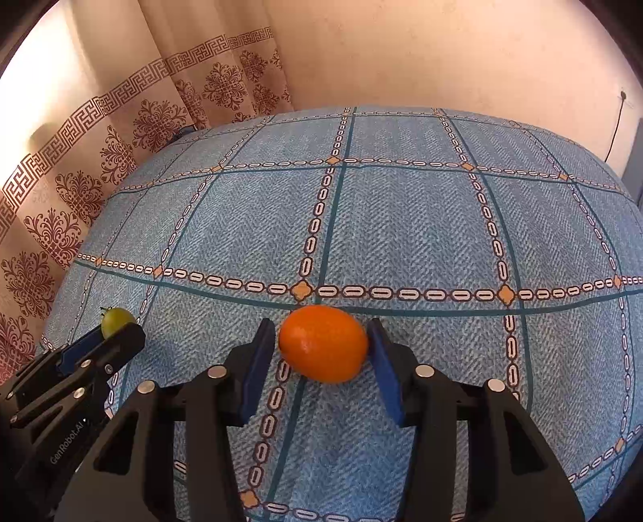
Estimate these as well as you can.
1. Would a ruler show the orange fruit @ (322, 341) as wider than 7.7 cm? True or false?
false
2. Let me know the depth of the green tomato @ (115, 318). [centimeters]
11.4 cm
3. The cloth @ (492, 243) or the orange fruit @ (322, 341): which one is farther away from the camera?
the cloth
4. What's the straight distance from the green tomato @ (115, 318) over to the cloth @ (492, 243) (centimeters)?
25.0 cm
